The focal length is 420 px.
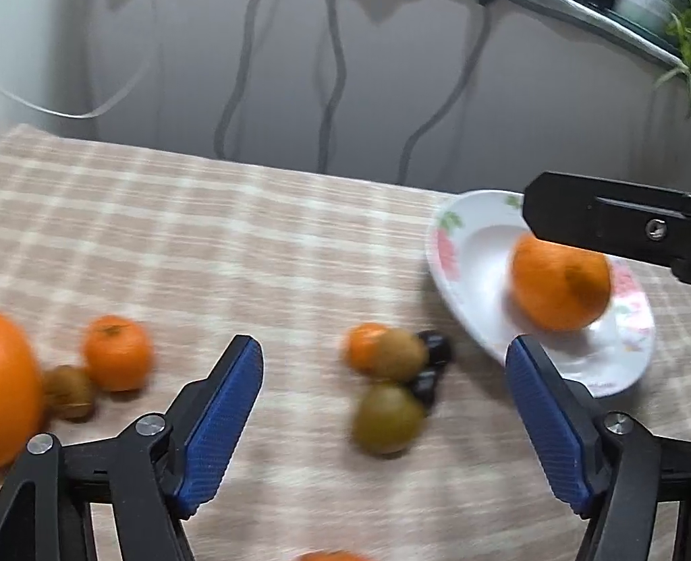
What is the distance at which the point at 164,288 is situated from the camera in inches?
8.93

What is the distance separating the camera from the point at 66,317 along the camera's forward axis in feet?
0.642

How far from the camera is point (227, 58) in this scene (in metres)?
0.418

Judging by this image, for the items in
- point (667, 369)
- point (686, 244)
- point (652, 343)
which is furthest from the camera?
point (667, 369)

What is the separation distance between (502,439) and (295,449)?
111 millimetres

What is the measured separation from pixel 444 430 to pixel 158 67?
0.484 metres

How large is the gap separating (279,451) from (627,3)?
701 mm

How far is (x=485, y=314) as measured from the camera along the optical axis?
25.2 centimetres

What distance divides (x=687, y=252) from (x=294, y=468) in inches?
6.84

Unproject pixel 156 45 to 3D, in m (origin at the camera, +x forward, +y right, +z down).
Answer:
(0.397, -0.233, -0.268)

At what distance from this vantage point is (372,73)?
43.9 cm

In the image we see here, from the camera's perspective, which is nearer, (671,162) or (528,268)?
(528,268)

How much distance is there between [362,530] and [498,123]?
0.490 m

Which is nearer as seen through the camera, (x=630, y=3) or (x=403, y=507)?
(x=403, y=507)

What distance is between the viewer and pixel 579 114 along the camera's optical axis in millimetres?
466

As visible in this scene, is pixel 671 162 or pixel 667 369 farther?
pixel 671 162

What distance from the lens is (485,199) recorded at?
0.299 metres

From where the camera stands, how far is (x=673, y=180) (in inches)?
21.43

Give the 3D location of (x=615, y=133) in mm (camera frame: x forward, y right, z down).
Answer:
(484, 392, -206)

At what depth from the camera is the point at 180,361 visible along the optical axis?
7.91 inches

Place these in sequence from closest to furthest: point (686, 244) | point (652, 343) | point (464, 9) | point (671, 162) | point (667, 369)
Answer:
point (686, 244) < point (652, 343) < point (667, 369) < point (464, 9) < point (671, 162)

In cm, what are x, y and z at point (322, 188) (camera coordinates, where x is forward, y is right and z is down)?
(31.8, -1.8, -7.1)

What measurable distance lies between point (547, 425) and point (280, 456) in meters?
0.134
